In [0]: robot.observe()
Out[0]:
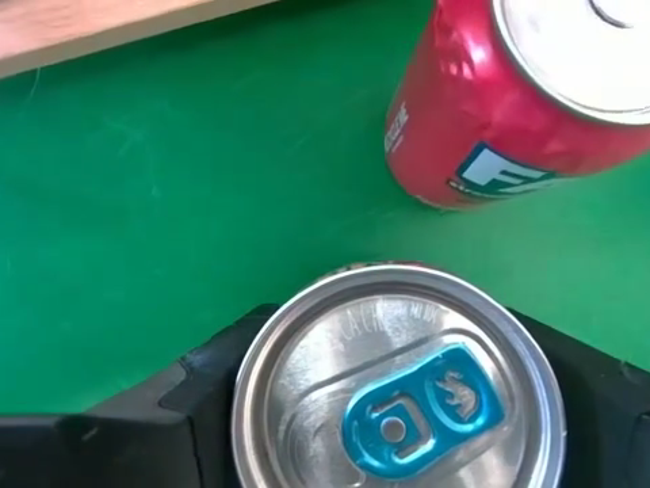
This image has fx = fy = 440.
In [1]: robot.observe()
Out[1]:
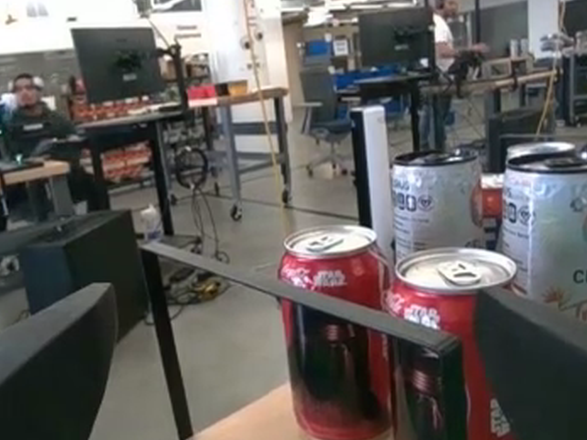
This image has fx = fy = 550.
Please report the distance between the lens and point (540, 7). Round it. 170 inches
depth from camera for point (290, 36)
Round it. 179 inches
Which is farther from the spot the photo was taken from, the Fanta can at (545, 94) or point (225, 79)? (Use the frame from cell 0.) Point (225, 79)
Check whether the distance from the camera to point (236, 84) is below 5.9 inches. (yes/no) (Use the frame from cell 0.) No
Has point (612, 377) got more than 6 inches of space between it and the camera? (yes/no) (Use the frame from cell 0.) No
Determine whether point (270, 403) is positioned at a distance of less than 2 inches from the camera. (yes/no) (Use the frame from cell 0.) No
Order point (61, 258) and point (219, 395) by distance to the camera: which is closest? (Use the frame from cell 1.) Point (219, 395)
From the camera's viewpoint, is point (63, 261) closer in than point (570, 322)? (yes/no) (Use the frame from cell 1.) No
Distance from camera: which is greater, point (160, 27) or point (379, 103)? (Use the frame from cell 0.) Point (379, 103)
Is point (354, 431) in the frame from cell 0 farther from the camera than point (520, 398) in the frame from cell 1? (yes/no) No
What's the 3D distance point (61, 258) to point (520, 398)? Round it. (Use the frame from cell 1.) 94 inches
